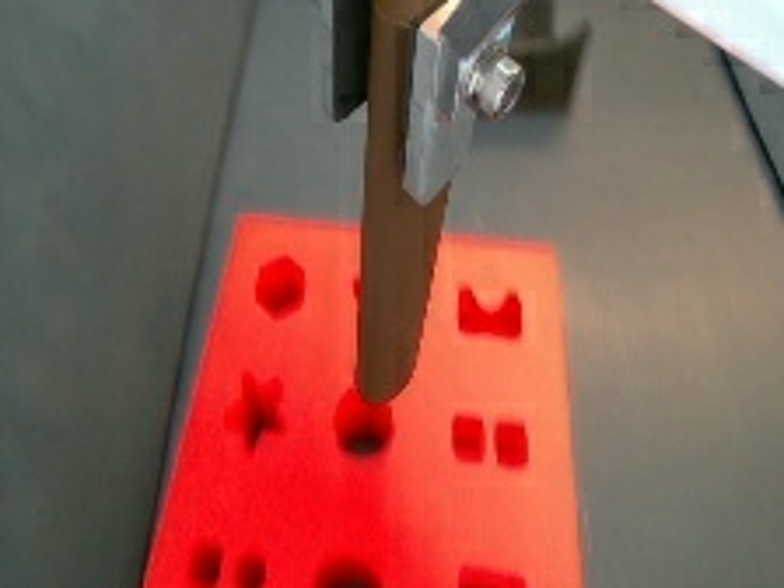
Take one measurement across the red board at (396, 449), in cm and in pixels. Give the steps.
Real size ~ 22.6 cm
Edges: (183, 449), (568, 449)
Apparent size = 568 - 183 = 385 px
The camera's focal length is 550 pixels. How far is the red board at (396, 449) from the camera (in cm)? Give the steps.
Distance from the camera = focal length * real size / apparent size = 550 * 22.6 / 385 = 32.3 cm
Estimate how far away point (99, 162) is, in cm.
40.2
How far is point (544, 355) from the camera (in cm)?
34.6
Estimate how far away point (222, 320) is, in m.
0.366
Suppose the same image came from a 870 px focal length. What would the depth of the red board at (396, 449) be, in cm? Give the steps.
Distance from the camera = focal length * real size / apparent size = 870 * 22.6 / 385 = 51.1 cm
